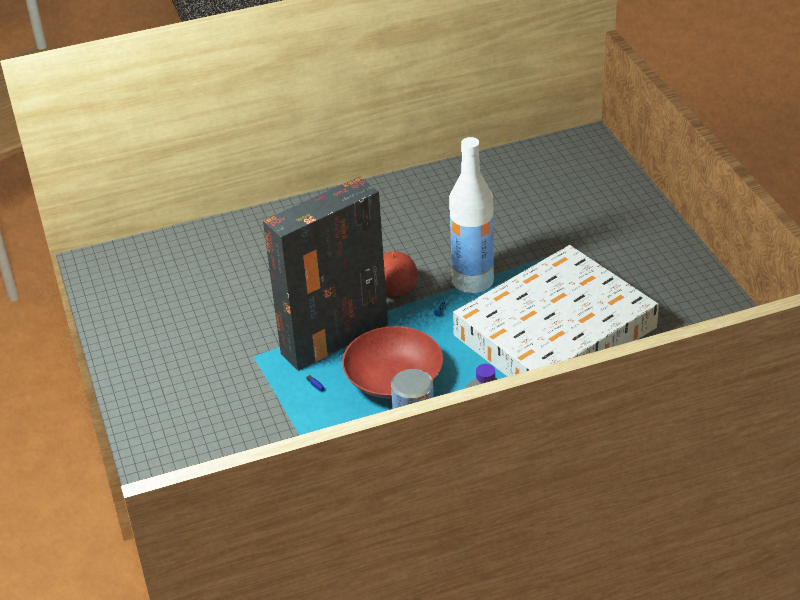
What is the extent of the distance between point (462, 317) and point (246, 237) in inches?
20.23

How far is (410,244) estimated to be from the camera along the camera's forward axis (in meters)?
2.780

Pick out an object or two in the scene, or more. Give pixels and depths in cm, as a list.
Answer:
- bowl (389, 357): 253.9 cm

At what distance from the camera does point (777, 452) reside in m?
2.105

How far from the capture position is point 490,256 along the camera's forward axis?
263.1cm

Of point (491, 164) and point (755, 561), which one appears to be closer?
point (755, 561)

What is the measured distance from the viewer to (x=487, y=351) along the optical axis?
2.511m

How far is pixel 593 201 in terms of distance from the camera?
9.365 ft

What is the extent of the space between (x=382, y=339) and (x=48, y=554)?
1.198 metres

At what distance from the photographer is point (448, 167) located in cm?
296.2

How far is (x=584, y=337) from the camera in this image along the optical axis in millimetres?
2479

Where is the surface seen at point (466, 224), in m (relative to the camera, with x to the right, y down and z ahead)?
(0.115, -0.131, 2.565)

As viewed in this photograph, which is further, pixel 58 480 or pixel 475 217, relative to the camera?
pixel 58 480

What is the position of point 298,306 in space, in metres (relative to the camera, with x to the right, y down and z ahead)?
(-0.168, 0.011, 2.446)

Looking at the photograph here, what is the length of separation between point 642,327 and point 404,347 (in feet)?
1.342

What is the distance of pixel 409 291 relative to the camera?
8.781 feet

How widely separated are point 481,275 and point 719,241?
0.439 metres

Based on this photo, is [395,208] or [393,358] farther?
[395,208]
